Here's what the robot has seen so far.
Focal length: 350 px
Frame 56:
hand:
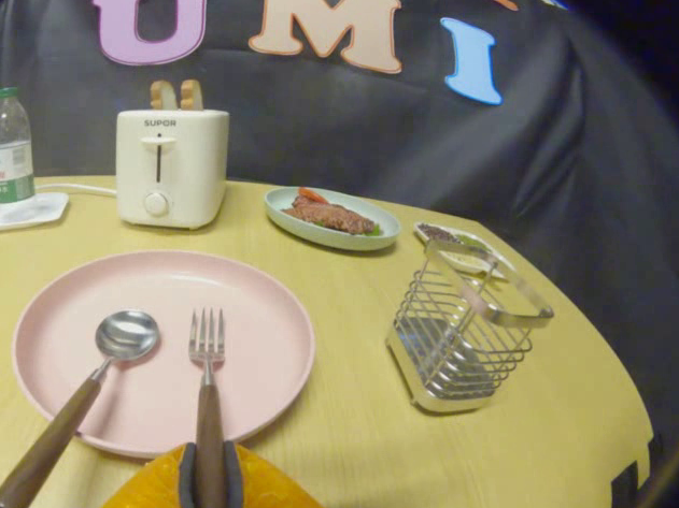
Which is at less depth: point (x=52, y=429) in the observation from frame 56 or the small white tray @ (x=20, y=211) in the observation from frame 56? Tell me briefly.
That would be point (x=52, y=429) in the observation from frame 56.
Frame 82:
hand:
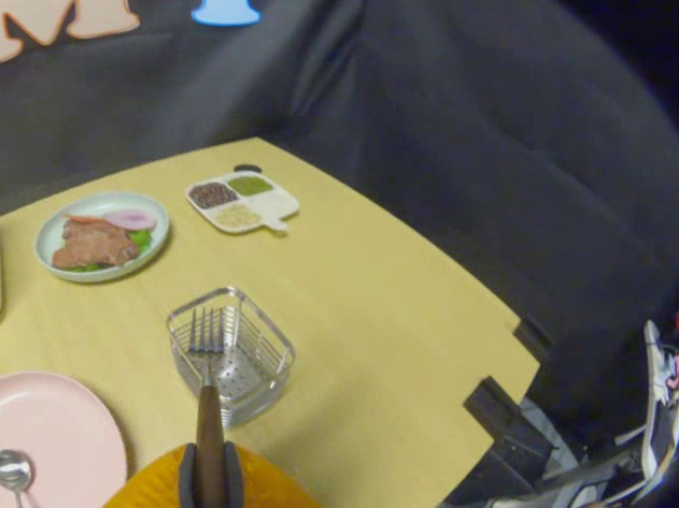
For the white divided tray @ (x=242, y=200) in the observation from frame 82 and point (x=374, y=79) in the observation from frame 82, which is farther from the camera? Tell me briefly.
Point (x=374, y=79) in the observation from frame 82 is the more distant one.
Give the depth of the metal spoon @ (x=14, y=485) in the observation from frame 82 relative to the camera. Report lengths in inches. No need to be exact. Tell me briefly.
5 inches, roughly.
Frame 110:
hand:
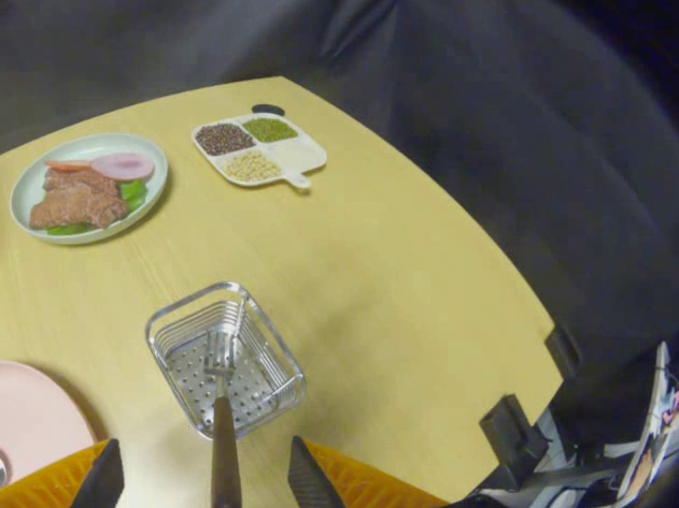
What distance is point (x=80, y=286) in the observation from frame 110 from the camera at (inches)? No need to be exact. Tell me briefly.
Looks like 11 inches.
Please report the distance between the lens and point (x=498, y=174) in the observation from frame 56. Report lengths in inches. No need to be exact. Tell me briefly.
35 inches from the camera.
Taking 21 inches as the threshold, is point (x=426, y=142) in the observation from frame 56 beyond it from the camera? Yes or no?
yes
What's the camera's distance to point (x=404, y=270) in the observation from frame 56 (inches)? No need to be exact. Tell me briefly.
Close to 18 inches.
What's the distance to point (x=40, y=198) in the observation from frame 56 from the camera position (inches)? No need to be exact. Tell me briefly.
Estimated at 16 inches.
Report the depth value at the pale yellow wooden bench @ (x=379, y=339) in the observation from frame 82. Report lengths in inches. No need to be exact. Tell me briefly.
I'd say 17 inches.
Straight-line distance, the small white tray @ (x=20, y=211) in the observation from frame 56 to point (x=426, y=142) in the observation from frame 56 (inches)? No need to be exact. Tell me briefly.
It's about 34 inches.
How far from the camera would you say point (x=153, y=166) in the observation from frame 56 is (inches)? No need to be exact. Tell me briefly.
Depth: 14 inches.
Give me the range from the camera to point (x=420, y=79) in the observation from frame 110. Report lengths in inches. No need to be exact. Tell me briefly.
Looks like 30 inches.
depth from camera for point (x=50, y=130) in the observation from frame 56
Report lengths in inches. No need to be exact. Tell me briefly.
The camera is 23 inches from point (x=50, y=130) in the observation from frame 56.
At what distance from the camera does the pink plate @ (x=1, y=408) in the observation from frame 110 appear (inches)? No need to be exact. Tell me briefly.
The camera is 7 inches from the pink plate @ (x=1, y=408) in the observation from frame 110.
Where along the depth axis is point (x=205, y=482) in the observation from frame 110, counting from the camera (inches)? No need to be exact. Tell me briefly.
That's 9 inches.
